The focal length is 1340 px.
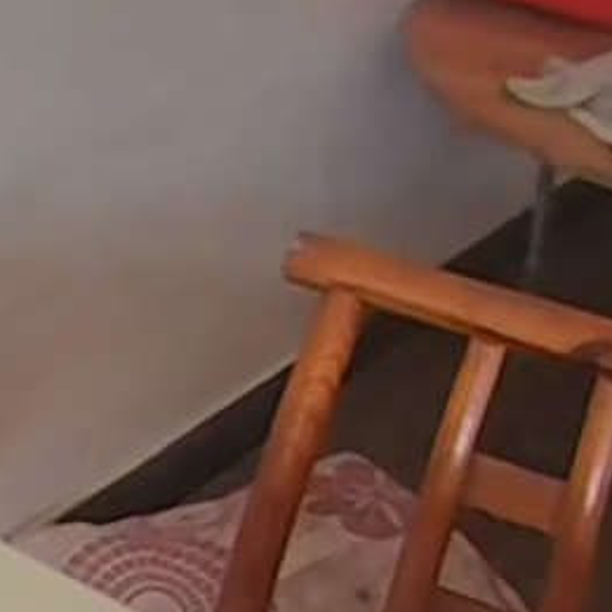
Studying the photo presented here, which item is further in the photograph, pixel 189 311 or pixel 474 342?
pixel 189 311

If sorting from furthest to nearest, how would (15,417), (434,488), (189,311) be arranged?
(189,311) → (15,417) → (434,488)

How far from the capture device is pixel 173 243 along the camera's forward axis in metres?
1.558

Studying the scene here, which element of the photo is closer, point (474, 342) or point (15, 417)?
point (474, 342)

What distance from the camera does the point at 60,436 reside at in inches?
59.96

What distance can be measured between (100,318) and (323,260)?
1.965ft

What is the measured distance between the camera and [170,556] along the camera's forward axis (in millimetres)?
1470

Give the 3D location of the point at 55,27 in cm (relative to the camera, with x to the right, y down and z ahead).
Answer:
(-25.4, -28.1, 138.9)

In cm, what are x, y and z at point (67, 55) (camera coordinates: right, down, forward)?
(-24.7, -25.8, 141.6)

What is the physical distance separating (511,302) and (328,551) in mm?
618

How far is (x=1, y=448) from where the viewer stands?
1449mm

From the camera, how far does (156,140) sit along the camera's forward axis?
151.6cm

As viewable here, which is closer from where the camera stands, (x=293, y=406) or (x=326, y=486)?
(x=293, y=406)

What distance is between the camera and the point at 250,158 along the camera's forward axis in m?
1.613

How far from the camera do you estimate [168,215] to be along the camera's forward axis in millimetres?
1559

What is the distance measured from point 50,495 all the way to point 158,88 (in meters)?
0.475

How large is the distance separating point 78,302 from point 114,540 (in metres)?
0.271

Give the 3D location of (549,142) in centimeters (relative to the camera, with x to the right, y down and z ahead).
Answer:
(26.0, -17.3, 143.9)

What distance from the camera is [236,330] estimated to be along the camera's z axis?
1.674m

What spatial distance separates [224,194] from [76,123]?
0.703ft

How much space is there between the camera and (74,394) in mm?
1525

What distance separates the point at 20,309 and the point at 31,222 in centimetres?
9.6

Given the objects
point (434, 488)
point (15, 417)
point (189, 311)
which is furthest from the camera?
point (189, 311)
